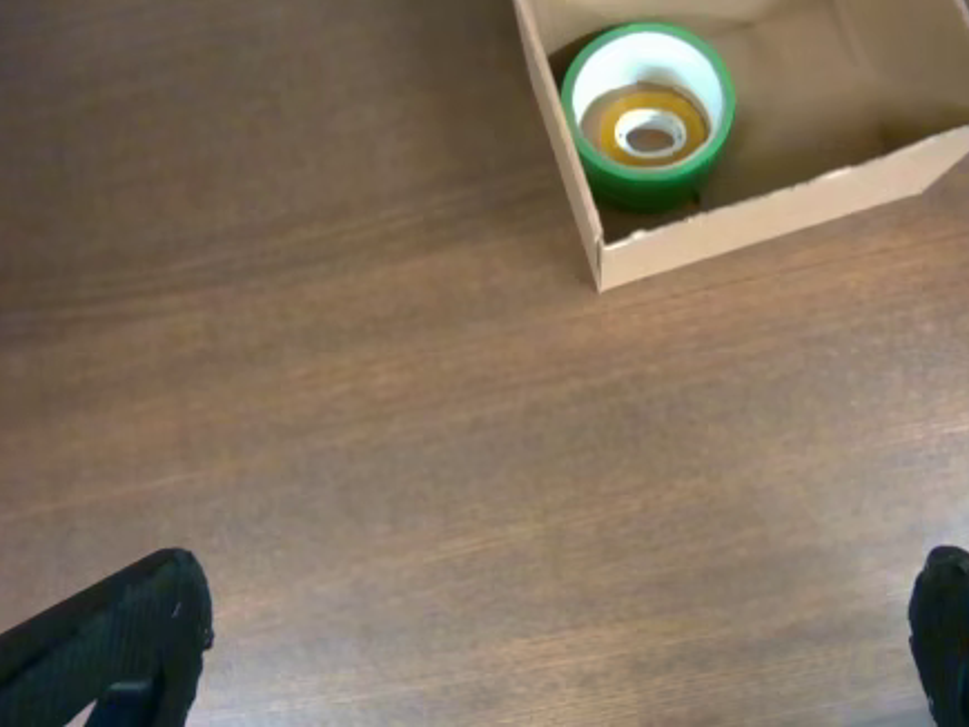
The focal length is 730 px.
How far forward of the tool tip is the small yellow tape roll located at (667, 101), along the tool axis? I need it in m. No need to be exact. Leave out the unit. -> 0.35
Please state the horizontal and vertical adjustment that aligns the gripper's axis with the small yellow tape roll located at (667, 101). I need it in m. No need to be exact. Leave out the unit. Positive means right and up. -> (+0.06, +0.01)
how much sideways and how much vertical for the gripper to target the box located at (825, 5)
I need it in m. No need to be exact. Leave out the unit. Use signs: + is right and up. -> (+0.16, +0.06)
